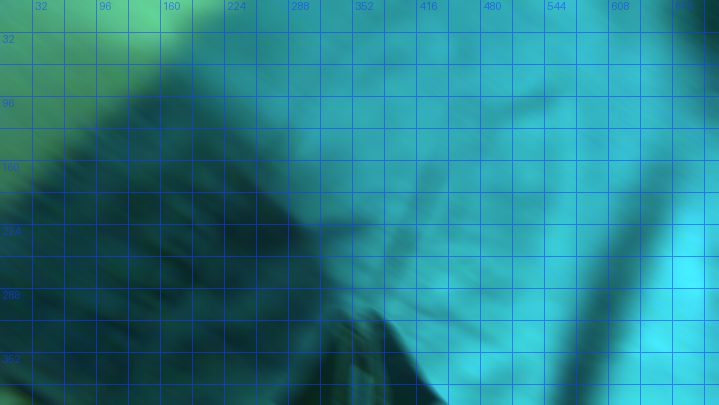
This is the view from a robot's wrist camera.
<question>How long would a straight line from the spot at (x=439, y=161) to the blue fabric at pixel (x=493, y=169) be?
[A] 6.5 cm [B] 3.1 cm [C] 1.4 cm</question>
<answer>B</answer>
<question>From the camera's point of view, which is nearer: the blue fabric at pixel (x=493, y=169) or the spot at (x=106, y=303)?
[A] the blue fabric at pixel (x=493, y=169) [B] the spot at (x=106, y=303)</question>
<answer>B</answer>
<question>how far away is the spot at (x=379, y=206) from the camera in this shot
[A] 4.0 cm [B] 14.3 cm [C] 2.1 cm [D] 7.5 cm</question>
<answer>B</answer>
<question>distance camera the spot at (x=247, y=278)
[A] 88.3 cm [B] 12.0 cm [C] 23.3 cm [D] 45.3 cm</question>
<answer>B</answer>
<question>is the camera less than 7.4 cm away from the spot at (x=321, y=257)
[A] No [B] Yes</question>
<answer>A</answer>
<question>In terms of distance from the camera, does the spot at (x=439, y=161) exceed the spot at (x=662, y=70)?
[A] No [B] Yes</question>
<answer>A</answer>
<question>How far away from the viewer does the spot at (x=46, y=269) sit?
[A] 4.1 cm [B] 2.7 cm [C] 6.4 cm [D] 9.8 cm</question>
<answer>D</answer>
